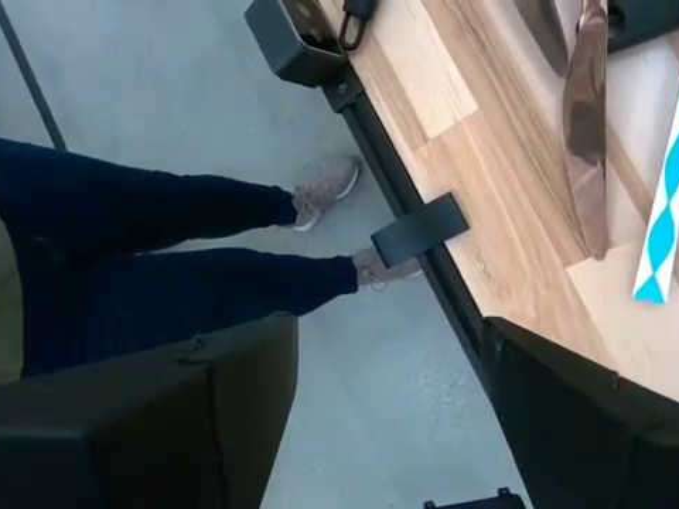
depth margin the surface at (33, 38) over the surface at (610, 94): 165 cm
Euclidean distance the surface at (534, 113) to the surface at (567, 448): 21 cm
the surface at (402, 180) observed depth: 29 cm
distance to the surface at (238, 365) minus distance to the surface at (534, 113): -17 cm
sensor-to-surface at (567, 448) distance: 7 cm
